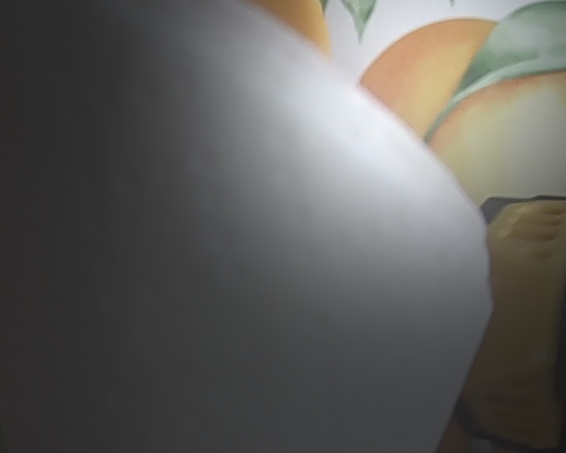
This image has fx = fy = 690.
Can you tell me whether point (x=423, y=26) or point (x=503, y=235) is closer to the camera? point (x=503, y=235)
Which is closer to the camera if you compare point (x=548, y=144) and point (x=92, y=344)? point (x=92, y=344)
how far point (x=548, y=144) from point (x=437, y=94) approximately 13.1 cm
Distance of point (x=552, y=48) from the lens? approximately 66.5 cm
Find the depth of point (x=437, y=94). approximately 71.7 cm
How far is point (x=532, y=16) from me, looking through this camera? approximately 67.0 cm
